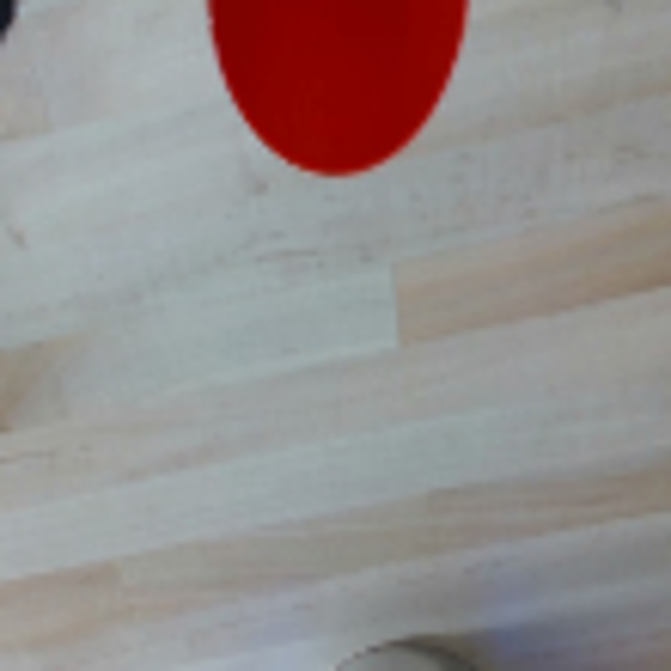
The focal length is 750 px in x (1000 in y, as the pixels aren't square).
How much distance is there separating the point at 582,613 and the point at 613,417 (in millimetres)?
101

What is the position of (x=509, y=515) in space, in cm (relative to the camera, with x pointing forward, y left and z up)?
(39.6, -9.1, -7.1)

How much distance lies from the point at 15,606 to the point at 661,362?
349 millimetres

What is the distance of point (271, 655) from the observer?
1.430 ft

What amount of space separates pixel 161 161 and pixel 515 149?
14.7 cm

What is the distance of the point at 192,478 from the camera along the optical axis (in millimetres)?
381

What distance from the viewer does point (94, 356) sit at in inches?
13.81

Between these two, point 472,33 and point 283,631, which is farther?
point 283,631

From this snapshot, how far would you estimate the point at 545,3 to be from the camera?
0.29 metres

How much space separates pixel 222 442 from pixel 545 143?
18.4 cm

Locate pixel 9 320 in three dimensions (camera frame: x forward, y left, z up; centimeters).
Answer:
(34.2, 14.7, 0.5)

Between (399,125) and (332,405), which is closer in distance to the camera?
(399,125)

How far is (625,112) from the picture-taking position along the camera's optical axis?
0.31m

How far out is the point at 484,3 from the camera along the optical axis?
289 mm

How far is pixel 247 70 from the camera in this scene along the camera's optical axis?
0.761 ft

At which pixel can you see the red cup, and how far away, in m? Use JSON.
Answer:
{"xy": [338, 51], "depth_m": 0.255}

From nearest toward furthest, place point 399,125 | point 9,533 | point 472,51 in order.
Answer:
point 399,125, point 472,51, point 9,533

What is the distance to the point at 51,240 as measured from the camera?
32.7cm
